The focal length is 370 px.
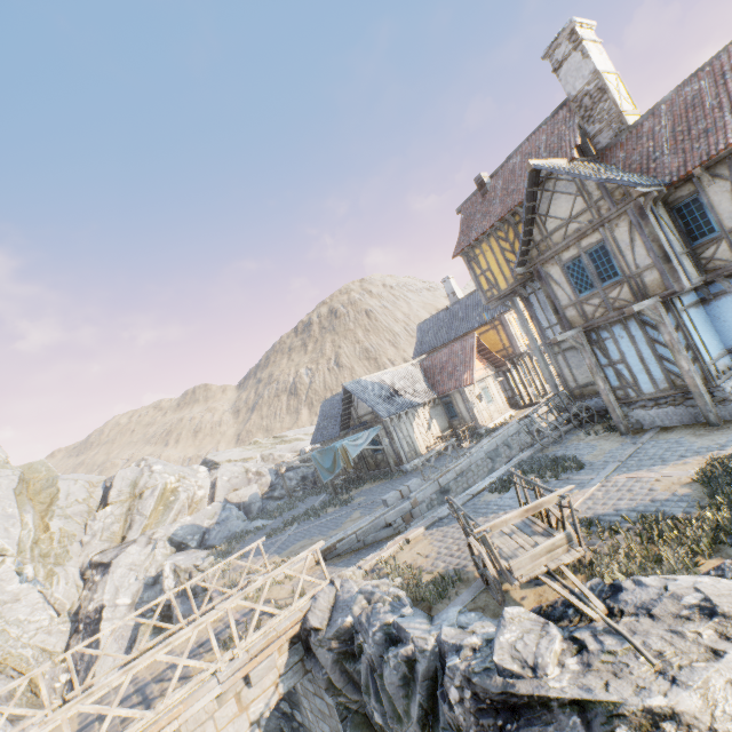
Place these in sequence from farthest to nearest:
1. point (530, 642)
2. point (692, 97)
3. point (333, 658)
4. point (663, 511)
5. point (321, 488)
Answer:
point (321, 488), point (692, 97), point (333, 658), point (663, 511), point (530, 642)

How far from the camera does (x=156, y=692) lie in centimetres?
833

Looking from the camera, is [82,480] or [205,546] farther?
[82,480]

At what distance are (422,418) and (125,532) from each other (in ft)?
68.6

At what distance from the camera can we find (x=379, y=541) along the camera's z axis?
1438 centimetres

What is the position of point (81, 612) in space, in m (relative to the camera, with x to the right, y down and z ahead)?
(-15.58, 13.51, 20.06)

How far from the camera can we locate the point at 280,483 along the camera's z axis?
30.4 meters

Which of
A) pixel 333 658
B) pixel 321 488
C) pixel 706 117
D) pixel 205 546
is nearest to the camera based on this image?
pixel 333 658

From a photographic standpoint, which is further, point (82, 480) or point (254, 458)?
point (254, 458)

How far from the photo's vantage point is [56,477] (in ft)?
88.2

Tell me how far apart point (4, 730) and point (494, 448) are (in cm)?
2557

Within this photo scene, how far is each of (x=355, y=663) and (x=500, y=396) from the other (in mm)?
21209

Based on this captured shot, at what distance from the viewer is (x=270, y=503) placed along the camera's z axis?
93.0 feet

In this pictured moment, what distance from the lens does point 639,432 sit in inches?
495

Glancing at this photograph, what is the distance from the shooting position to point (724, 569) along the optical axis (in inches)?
202

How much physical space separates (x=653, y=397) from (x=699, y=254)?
4.58m

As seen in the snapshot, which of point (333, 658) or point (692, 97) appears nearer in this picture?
point (333, 658)

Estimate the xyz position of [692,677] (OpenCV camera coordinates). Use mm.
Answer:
(3447, 3290, 3863)

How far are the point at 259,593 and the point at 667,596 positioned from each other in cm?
1060

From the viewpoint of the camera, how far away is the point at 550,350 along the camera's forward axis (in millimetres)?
17172

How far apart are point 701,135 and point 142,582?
31112 mm

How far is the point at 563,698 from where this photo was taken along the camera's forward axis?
169 inches

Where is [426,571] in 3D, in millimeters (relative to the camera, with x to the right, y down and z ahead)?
(1447, 4948, 8820)
